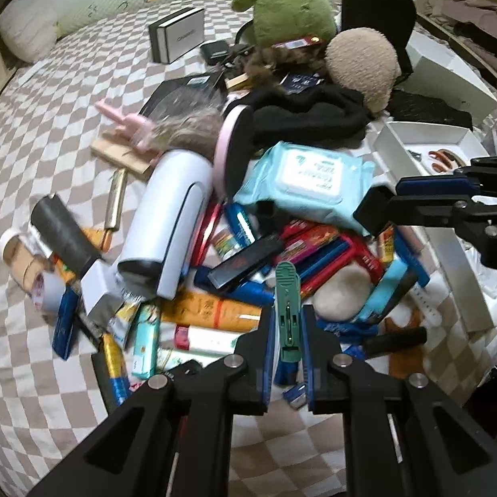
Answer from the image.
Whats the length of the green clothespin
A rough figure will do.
5 cm

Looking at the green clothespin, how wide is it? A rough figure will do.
1 cm

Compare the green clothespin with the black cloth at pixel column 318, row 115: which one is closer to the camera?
the green clothespin

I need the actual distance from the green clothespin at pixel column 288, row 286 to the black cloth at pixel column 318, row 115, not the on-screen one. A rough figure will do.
26 cm

